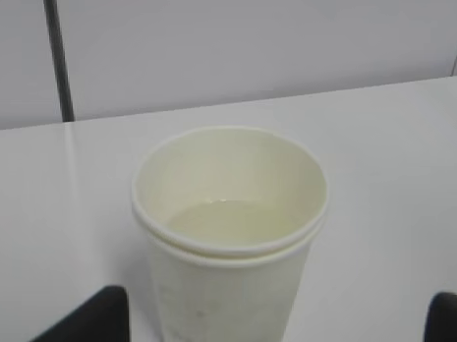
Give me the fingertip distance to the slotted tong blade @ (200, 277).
not in view
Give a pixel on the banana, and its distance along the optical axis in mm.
not in this picture
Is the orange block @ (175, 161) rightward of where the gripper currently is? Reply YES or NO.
not found
Find the cup. Give the pixel, then the depth in mm.
(229, 255), 149 millimeters
